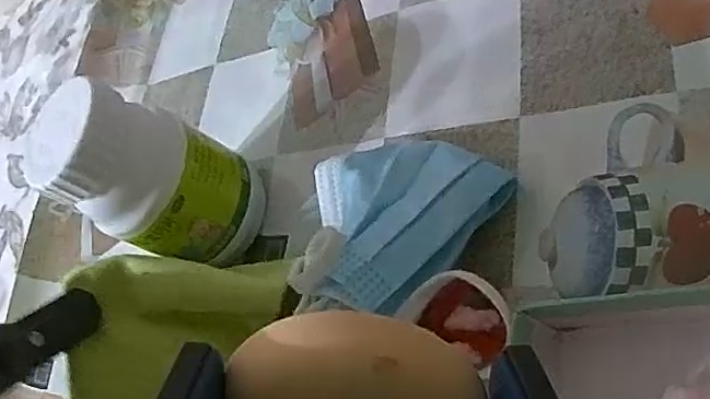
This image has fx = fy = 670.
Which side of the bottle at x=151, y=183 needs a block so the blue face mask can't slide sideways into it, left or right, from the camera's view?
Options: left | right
right
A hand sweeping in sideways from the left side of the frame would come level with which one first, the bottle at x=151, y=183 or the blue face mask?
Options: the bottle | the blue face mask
the bottle
